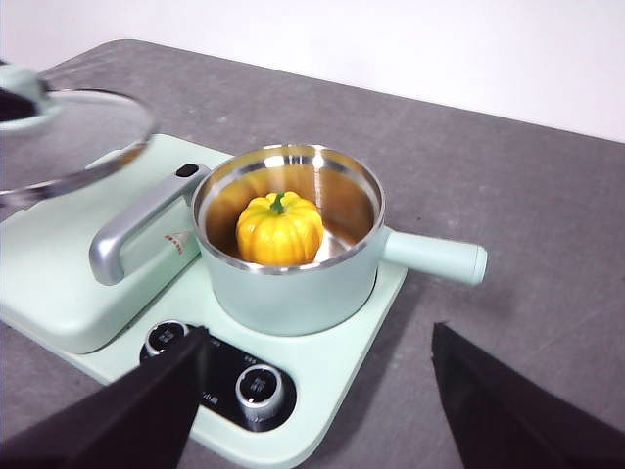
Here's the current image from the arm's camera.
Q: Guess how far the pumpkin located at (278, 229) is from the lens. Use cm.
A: Approximately 38.4 centimetres
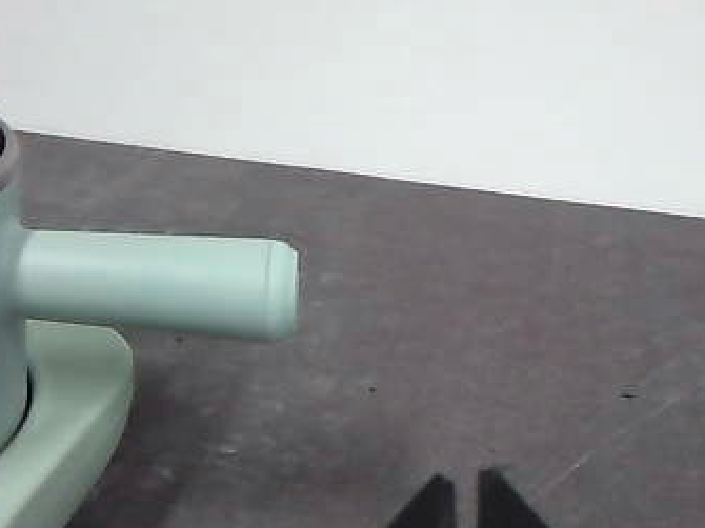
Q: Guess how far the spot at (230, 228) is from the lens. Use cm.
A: Approximately 62.4 centimetres
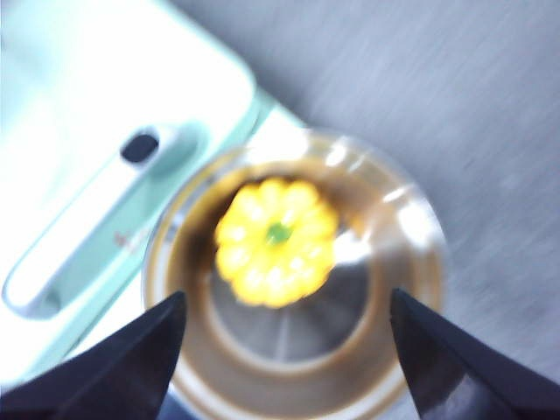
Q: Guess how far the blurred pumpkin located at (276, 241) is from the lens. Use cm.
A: Approximately 23.5 centimetres
